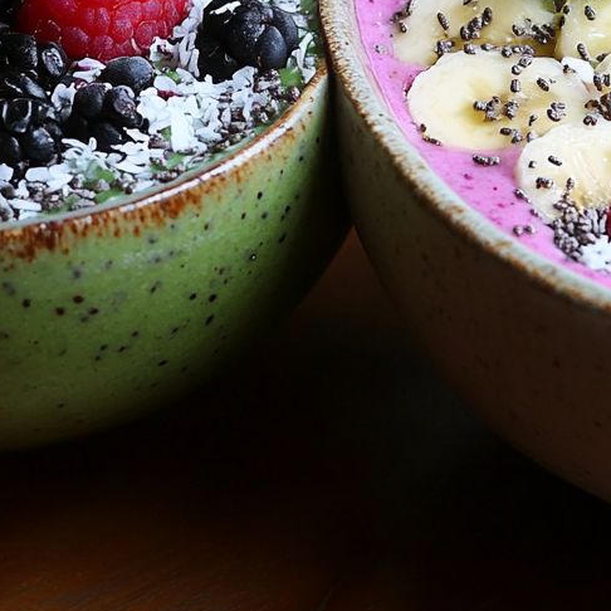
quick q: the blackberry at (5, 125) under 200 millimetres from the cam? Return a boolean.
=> false
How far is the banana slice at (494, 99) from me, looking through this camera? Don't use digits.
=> four hundred seventeen millimetres
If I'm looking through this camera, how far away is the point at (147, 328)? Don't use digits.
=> four hundred eight millimetres
